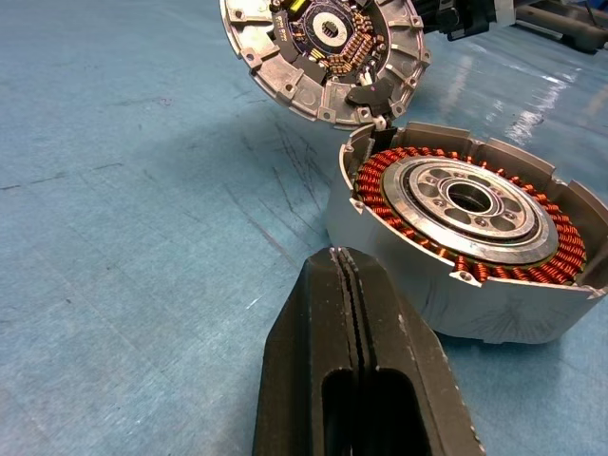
lens-to-lid at pixel column 323, row 53 distance:
5.6 in
the housing at pixel column 465, row 237 depth:
4.5 in
estimated depth of point column 531, row 291:
3.6 in
point column 113, row 89 vs point column 88, row 326 nearer:
point column 88, row 326
measured distance the housing at pixel column 465, row 237 to the lid at pixel column 323, row 53:
3.4 in
